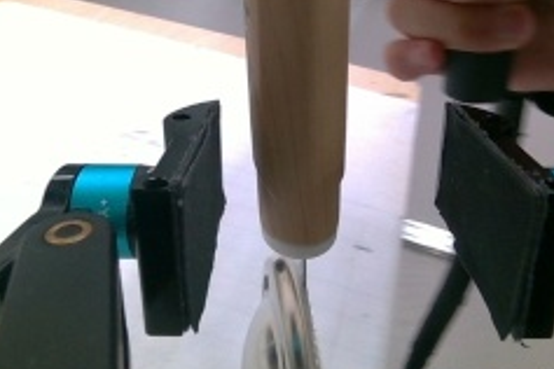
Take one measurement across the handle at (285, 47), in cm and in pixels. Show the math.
True size ≈ 1.8 cm
Opposite edges: (245, 49), (346, 46)
Apparent size = sqrt((346 - 245)^2 + (49 - 46)^2) = 101 px
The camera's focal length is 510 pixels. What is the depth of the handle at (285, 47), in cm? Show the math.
Distance = focal length * true size / apparent size = 510 * 1.8 / 101 = 9.1 cm
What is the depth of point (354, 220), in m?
0.341
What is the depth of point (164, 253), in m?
0.074
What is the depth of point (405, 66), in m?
0.181
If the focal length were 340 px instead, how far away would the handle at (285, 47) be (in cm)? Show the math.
Distance = focal length * true size / apparent size = 340 * 1.8 / 101 = 6.1 cm
